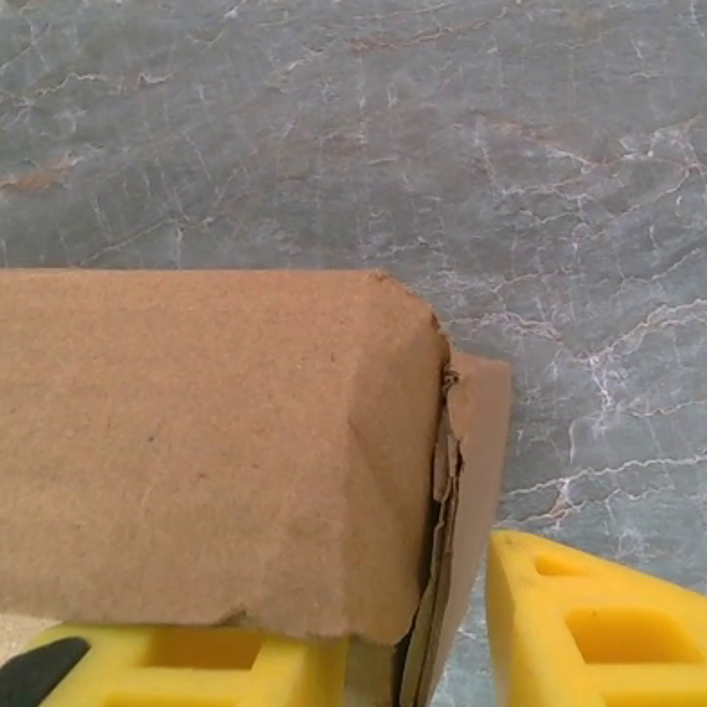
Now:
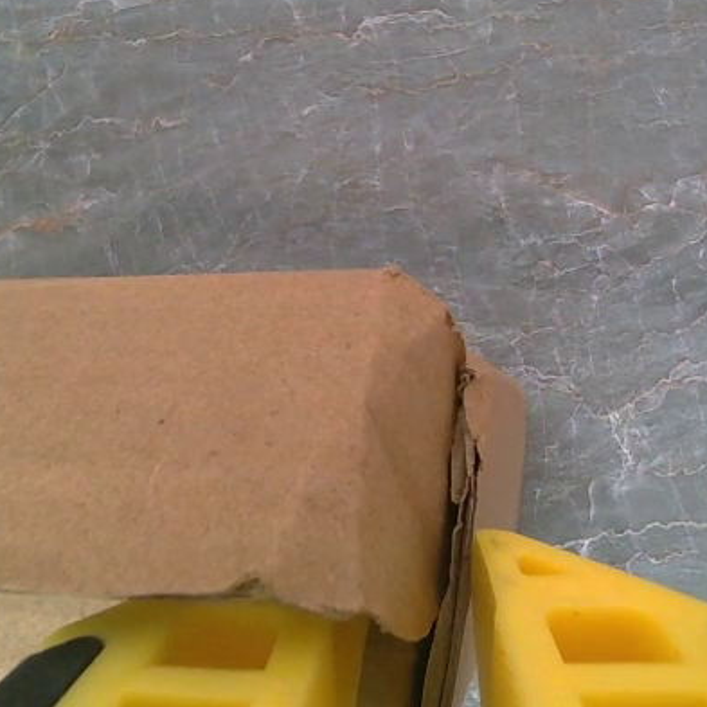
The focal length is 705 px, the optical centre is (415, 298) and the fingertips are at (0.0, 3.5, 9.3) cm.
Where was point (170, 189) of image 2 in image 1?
[156, 145]
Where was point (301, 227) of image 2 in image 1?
[287, 180]
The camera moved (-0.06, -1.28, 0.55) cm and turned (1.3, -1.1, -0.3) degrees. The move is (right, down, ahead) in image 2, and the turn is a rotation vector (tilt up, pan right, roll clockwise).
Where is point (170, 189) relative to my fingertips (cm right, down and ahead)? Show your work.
Match in image 1: (156, 145)
Lens distortion: small
Corrected for the turn = (156, 145) rotated by (-1.3, 1.1, 0.3) degrees = (173, 161)
Parallax in y = 161 - 189 = -28 px
Pixels from centre = 161 - 298 = -137 px
Depth = (focal length * move down - pixels from centre * move ahead) / parallax = (705 * (-1.28) - (-137) * 0.55) / (-28) = (-902.4 - (-75.35)) / (-28) = -827.05 / (-28) = 29.5 cm
Right of the camera = (x - centre x) * depth / focal length = (170 - 415) * 29.5 / 705 = -10.3 cm
Down from the camera = (y - centre y) * depth / focal length = (189 - 298) * 29.5 / 705 = -4.6 cm
From the fingertips = (right, down, depth) - fingertips = (-10.3, -4.6, 29.5) - (0.0, 3.5, 9.3) = (-10.3, -8.1, 20.2) cm
Between the fingers? no
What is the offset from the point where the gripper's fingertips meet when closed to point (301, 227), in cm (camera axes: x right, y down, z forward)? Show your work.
Match in image 1: (287, 180)
Lens distortion: small
Corrected for the turn = (287, 180) rotated by (-1.3, 1.1, 0.3) degrees = (302, 196)
Parallax in y = 196 - 227 = -31 px
Pixels from centre = 196 - 298 = -102 px
Depth = (focal length * move down - pixels from centre * move ahead) / parallax = (705 * (-1.28) - (-102) * 0.55) / (-31) = (-902.4 - (-56.1)) / (-31) = -846.3 / (-31) = 27.3 cm
Right of the camera = (x - centre x) * depth / focal length = (301 - 415) * 27.3 / 705 = -4.4 cm
Down from the camera = (y - centre y) * depth / focal length = (227 - 298) * 27.3 / 705 = -2.7 cm
From the fingertips = (right, down, depth) - fingertips = (-4.4, -2.7, 27.3) - (0.0, 3.5, 9.3) = (-4.4, -6.2, 18.0) cm
Between the fingers? no
